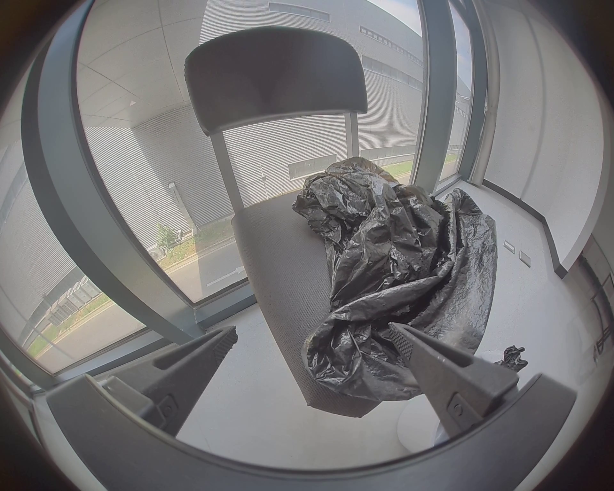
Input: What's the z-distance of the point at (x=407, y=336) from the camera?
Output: 7.0 cm.
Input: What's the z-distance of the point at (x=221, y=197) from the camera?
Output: 43.6 cm.
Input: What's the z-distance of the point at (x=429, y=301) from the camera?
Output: 12.5 cm.
